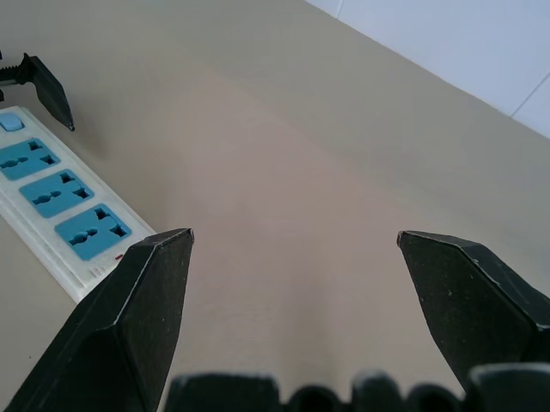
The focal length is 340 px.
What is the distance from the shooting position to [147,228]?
0.773 ft

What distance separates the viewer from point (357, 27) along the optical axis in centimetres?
61.9

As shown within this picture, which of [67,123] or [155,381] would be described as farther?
[67,123]

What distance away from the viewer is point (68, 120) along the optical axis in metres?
0.292

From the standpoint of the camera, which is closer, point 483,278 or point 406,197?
point 483,278

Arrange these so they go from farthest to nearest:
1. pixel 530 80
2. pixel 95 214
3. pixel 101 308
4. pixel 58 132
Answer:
pixel 530 80, pixel 58 132, pixel 95 214, pixel 101 308

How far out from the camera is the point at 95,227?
225 millimetres

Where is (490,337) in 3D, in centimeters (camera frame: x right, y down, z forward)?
(4.3, 2.6, 6.5)

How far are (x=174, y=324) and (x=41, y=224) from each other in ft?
0.601

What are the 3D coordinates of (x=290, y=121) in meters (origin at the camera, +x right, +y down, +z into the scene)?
(0.024, -0.101, 0.407)

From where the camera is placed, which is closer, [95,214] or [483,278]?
[483,278]

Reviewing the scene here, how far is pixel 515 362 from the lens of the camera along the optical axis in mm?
60

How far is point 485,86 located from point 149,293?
64.3cm

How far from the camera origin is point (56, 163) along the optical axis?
0.253m

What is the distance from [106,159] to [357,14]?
0.530 metres

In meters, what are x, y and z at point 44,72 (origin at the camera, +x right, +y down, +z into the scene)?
(-0.197, -0.116, 0.292)

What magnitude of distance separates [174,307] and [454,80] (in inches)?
24.96

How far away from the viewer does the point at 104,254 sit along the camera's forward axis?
21.4 centimetres

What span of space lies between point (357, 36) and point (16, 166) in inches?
23.73

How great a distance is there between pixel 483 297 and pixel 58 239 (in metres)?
0.229

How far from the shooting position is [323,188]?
1.148 ft

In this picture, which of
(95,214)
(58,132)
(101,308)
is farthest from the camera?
(58,132)

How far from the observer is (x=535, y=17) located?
0.474 metres
